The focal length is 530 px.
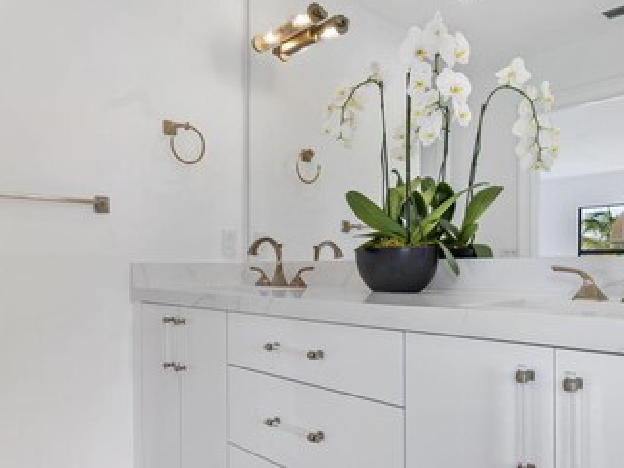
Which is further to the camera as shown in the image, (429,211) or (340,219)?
(340,219)

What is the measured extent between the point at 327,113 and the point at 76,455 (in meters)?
1.48

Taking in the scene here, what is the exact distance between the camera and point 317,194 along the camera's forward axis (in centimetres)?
203

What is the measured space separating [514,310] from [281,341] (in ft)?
1.88

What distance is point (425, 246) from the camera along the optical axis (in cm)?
145

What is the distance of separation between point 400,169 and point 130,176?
0.98 m

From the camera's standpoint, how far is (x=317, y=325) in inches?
48.4

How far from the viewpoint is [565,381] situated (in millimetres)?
844

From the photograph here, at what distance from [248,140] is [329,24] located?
0.56 metres

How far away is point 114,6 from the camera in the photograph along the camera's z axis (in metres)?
1.97

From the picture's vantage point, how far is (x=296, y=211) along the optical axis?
6.88 feet

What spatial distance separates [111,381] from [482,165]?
143 centimetres

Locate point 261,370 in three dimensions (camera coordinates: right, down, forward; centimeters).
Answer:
(-14, 36, 137)

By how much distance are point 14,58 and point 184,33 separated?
0.68 m

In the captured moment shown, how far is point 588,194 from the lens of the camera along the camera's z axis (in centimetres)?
136

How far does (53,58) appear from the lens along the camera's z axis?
1.79 meters

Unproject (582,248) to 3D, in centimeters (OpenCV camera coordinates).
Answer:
(65, 4, 139)

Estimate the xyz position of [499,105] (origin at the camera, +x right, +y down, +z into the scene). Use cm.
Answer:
(49, -34, 153)

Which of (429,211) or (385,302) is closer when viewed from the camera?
(385,302)

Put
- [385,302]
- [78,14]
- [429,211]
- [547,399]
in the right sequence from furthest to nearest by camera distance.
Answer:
[78,14], [429,211], [385,302], [547,399]

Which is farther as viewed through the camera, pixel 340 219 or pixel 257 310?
pixel 340 219

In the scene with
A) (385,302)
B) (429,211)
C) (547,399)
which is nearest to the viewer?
(547,399)

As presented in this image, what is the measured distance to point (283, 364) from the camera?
1.31 meters
